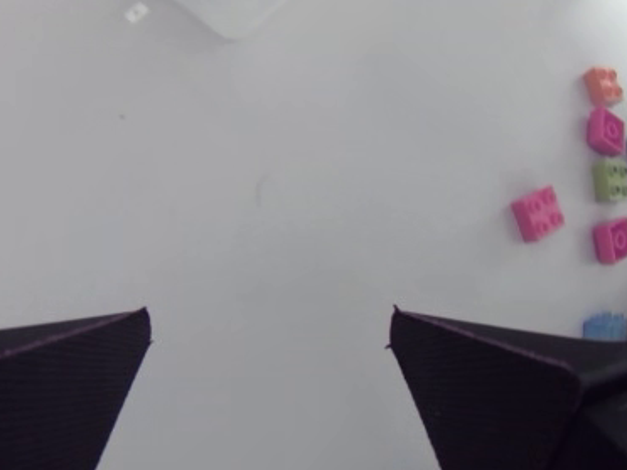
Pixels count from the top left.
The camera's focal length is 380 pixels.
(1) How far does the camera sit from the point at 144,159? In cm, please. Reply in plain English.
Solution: The distance between the lens and the point at 144,159 is 25.0 cm.
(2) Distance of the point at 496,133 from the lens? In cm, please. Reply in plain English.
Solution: The point at 496,133 lies at roughly 25.9 cm from the camera.
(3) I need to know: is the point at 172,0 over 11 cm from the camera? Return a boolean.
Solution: True
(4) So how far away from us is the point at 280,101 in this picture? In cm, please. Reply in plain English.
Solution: The depth of the point at 280,101 is 25.5 cm.
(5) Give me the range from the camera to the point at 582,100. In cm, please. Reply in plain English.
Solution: The depth at the point at 582,100 is 26.4 cm.
